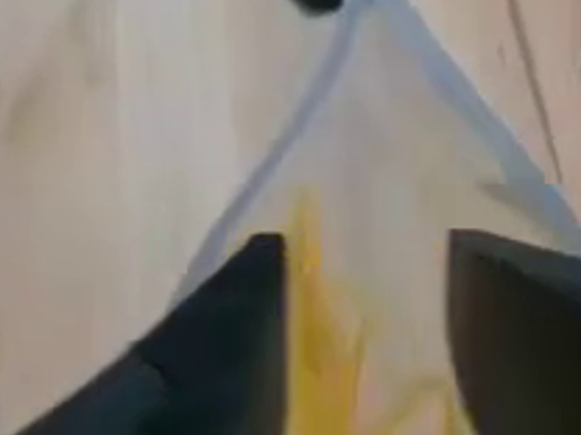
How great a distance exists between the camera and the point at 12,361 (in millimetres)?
300

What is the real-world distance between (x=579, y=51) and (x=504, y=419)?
1.107 ft

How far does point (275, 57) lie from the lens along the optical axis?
1.175 ft

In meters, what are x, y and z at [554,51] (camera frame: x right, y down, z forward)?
(0.114, -0.073, 0.388)

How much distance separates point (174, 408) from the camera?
6.8 cm

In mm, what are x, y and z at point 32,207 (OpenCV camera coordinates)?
(-91, -4, 318)

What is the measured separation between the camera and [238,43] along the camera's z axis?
35.6cm

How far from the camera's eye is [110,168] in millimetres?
329

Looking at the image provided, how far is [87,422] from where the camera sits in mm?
66

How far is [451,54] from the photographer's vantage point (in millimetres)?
378

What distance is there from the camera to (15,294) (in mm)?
307

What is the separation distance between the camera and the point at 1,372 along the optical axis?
0.299 metres

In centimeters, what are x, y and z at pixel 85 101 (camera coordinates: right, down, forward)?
(-7.7, -4.4, 33.5)
